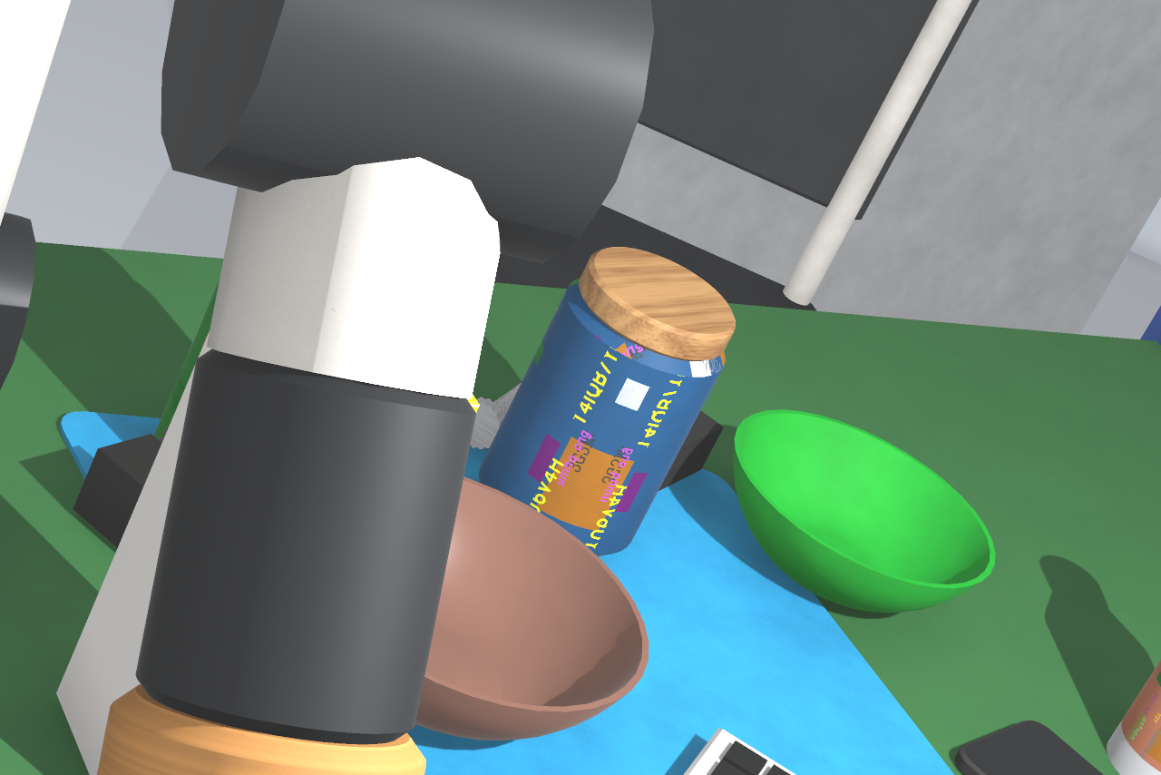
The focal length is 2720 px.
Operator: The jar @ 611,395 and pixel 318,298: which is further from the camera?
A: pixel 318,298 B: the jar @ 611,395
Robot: B
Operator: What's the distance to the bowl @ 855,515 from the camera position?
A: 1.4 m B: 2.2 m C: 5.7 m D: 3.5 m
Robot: A
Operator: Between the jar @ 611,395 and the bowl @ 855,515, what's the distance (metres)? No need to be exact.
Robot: 0.2 m.
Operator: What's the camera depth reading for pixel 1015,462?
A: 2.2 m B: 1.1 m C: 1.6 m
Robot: C
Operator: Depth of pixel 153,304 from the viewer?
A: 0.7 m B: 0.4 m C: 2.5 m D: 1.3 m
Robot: D
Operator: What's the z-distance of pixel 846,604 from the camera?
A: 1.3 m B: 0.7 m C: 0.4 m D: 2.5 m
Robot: A
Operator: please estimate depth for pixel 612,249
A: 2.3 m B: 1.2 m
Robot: B
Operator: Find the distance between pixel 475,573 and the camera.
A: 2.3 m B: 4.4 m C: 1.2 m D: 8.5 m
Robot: C
